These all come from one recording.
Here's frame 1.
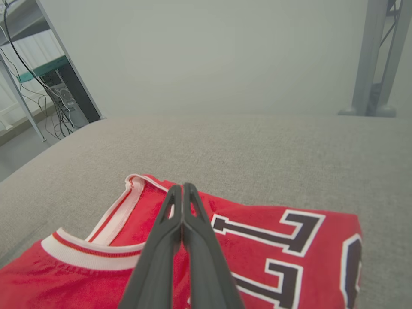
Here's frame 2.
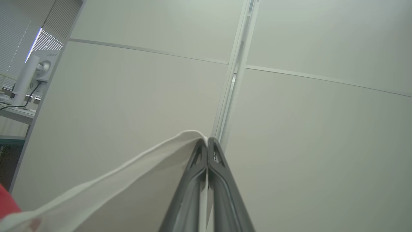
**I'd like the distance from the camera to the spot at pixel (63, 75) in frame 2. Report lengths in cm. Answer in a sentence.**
The depth is 68.7 centimeters.

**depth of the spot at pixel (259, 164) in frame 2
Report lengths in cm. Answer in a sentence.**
The depth is 54.4 centimeters.

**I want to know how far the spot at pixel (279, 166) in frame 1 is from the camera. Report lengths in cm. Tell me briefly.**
Estimated at 26.4 centimeters.

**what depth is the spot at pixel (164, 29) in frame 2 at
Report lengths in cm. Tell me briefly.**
68.1 centimeters or so.

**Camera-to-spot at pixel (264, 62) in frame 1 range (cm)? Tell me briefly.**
53.9 centimeters from the camera.

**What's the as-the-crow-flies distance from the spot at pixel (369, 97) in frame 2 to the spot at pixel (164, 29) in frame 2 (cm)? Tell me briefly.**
About 83.6 centimeters.

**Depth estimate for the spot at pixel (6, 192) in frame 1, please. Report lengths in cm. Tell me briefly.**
About 36.0 centimeters from the camera.

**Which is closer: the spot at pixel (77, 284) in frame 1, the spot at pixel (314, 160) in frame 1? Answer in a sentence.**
The spot at pixel (77, 284) in frame 1 is closest.

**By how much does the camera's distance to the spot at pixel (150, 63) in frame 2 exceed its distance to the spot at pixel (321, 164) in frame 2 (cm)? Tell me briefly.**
Roughly 13.2 centimeters farther from the camera.

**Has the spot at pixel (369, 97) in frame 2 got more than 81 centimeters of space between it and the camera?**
no

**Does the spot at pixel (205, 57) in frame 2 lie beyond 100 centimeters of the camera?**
no

